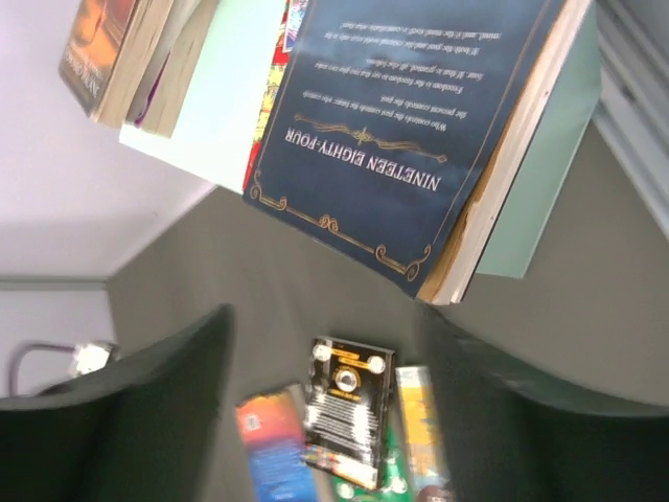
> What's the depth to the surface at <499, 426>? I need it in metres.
Around 0.082 metres.
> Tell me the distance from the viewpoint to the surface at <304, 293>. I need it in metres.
Around 0.703 metres.
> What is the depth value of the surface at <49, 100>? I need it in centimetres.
Around 56.4 centimetres.
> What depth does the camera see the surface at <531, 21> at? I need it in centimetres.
Around 16.3 centimetres.
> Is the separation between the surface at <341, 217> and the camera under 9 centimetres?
No.
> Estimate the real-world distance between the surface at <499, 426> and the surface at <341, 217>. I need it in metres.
Around 0.140 metres.
